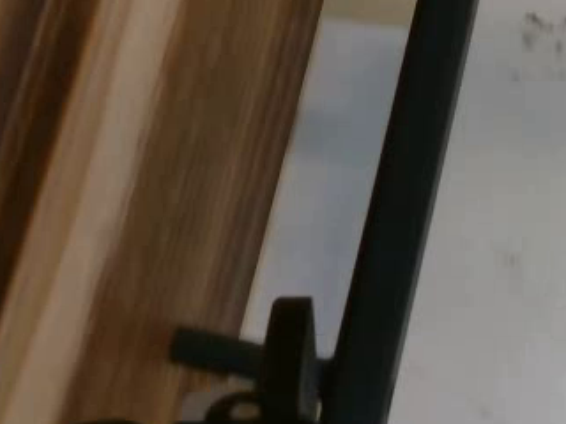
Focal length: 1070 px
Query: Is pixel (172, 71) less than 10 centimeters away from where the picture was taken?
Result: no
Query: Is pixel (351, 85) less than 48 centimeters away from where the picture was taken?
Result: yes
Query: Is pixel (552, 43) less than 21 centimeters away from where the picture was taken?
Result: no
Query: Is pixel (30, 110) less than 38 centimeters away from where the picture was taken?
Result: yes
